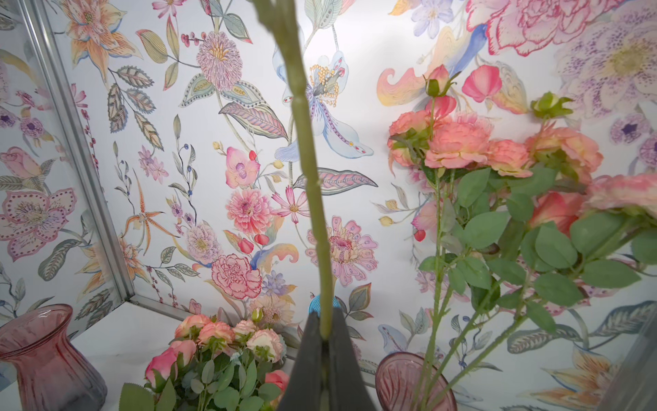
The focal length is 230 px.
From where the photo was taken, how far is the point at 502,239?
0.310 metres

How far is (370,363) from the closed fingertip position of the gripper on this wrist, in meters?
0.551

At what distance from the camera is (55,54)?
0.547 metres

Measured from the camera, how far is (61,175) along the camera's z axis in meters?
0.597

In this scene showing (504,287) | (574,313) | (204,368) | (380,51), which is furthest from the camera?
(204,368)

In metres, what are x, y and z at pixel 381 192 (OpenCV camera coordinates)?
(0.107, -0.008, 0.410)

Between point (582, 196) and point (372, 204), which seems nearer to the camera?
point (582, 196)

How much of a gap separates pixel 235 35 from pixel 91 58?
1.295 ft

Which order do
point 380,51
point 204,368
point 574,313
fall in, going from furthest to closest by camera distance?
1. point 204,368
2. point 574,313
3. point 380,51

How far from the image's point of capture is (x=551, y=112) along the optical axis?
0.947 ft

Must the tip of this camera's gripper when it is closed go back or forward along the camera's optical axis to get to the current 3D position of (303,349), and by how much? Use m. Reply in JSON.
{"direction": "back", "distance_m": 0.023}

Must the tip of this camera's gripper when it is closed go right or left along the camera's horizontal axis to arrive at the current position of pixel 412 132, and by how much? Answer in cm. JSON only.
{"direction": "right", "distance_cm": 12.4}

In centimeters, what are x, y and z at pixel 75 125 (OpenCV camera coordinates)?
(-63.8, -17.3, 59.4)

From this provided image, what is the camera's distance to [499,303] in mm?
288

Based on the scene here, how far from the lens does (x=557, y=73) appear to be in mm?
295

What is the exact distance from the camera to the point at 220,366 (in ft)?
1.580

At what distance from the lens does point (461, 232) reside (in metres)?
0.280

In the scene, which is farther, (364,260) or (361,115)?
(364,260)

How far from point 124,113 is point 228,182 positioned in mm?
307

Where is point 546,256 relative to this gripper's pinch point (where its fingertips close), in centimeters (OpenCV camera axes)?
(24.4, 0.9, 15.3)

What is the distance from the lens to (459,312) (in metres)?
0.433

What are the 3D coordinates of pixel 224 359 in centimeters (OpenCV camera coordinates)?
(-20.8, 32.9, 49.8)

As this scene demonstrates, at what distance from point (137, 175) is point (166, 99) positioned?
227 mm

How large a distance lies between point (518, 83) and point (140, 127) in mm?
734

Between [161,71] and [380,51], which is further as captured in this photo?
[161,71]

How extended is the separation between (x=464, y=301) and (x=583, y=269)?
0.723 ft

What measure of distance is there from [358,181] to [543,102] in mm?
264
